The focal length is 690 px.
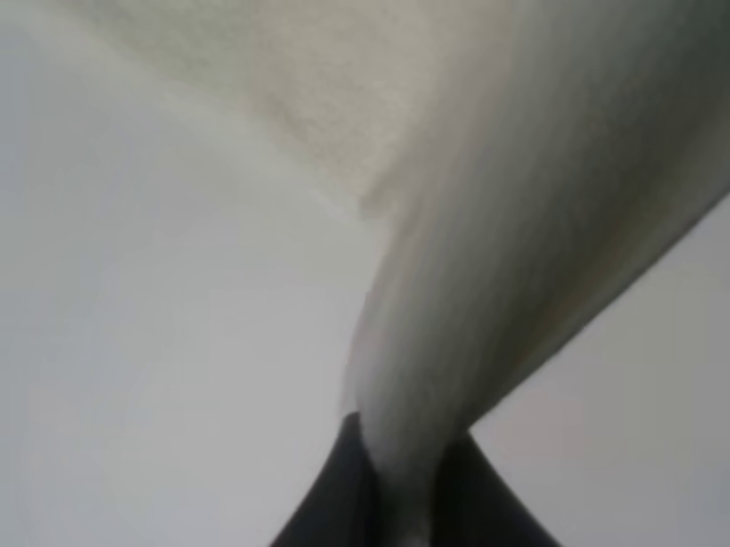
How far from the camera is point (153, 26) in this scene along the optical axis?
21.2 cm

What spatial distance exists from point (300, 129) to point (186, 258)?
66mm

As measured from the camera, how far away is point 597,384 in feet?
0.788

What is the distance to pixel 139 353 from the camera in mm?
273

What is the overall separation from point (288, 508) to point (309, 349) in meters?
0.081

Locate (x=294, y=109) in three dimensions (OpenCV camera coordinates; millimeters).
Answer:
(-22, -50, 217)

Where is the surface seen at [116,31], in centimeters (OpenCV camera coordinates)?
(-7.5, -7.3, 21.4)

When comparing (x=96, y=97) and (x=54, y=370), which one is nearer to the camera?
(x=96, y=97)

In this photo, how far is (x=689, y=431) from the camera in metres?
0.241

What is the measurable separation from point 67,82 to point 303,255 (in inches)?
3.70

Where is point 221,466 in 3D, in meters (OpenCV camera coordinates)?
(-0.059, 0.082, 0.291)

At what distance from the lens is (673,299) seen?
0.222m

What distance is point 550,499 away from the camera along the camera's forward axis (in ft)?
0.867

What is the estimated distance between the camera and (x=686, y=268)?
21.7 cm

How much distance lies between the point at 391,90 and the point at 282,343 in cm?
10.3

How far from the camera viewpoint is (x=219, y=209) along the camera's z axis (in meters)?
0.238

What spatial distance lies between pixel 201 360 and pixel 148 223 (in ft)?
0.190

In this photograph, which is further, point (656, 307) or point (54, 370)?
point (54, 370)

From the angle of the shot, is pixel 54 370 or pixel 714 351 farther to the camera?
pixel 54 370

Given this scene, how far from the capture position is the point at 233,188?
234mm

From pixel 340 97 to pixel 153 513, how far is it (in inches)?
8.17
